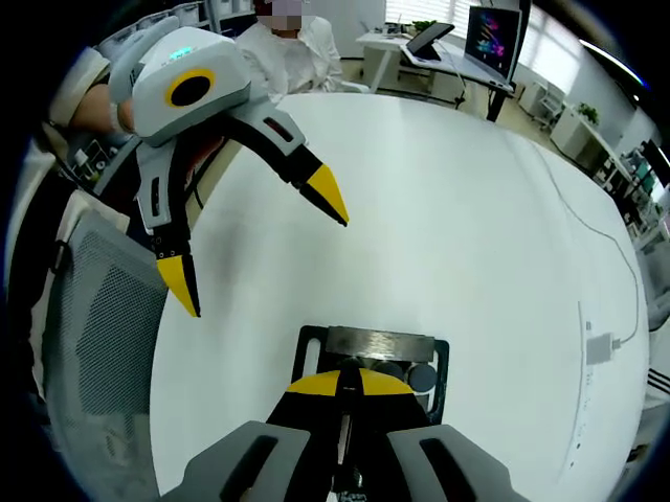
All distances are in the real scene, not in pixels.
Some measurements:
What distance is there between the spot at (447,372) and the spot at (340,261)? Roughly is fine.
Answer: Looks like 15 centimetres.
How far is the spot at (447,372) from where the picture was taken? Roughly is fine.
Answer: Depth: 17 centimetres.
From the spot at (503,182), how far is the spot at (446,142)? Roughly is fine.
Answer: About 12 centimetres, straight-line.
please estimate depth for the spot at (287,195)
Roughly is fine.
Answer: About 26 centimetres.
